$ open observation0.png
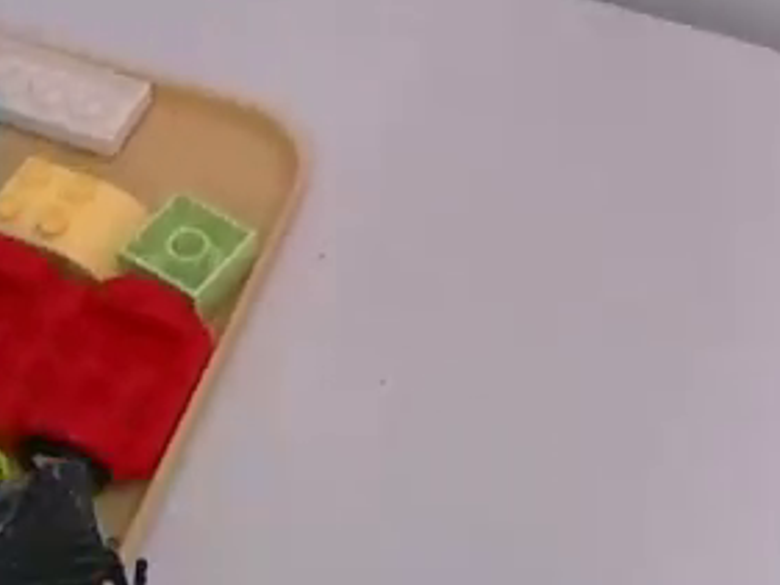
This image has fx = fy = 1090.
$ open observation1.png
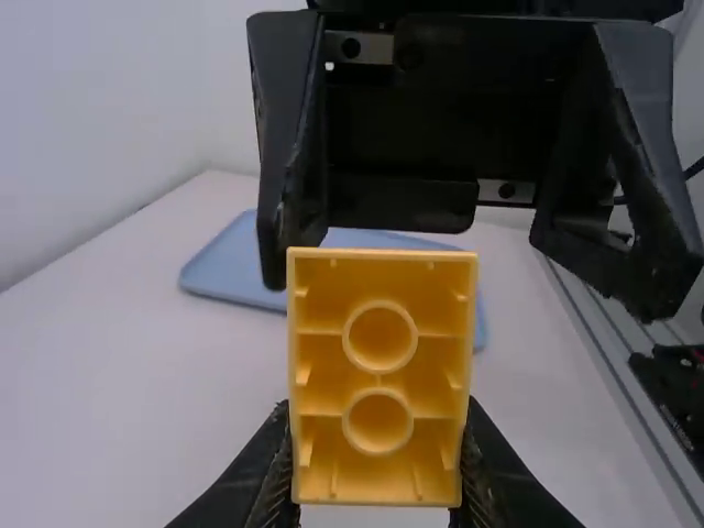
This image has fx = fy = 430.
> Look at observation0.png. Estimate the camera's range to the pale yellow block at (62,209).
approximately 0.359 metres
